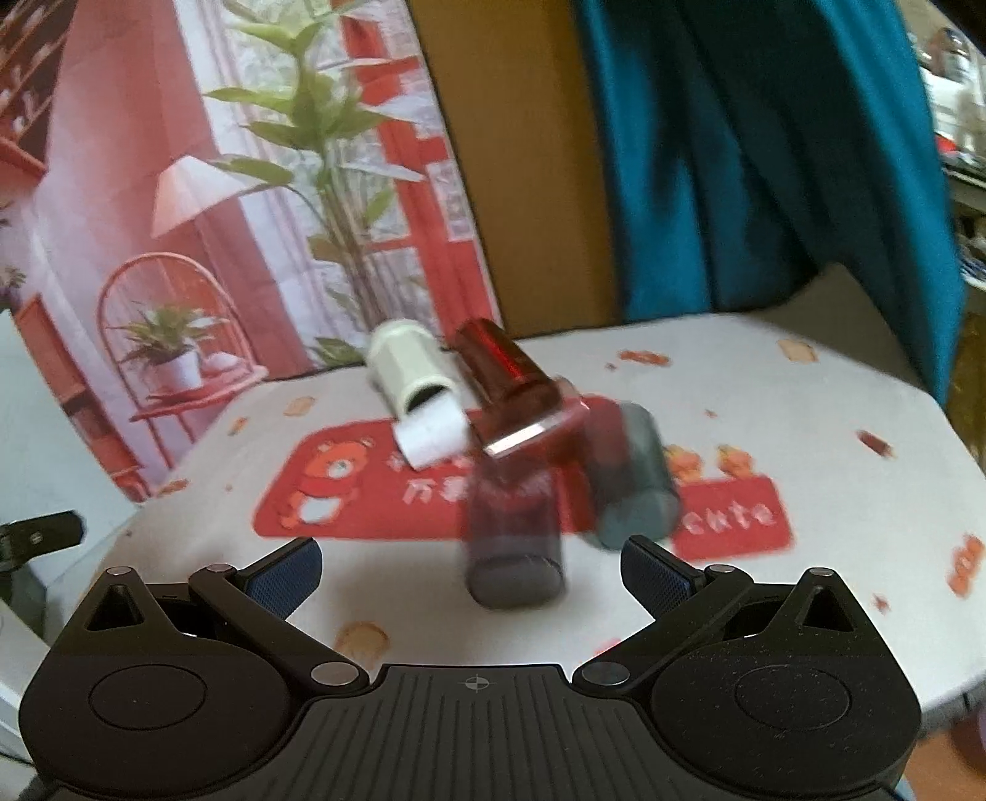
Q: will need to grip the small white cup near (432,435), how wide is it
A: ~68 mm
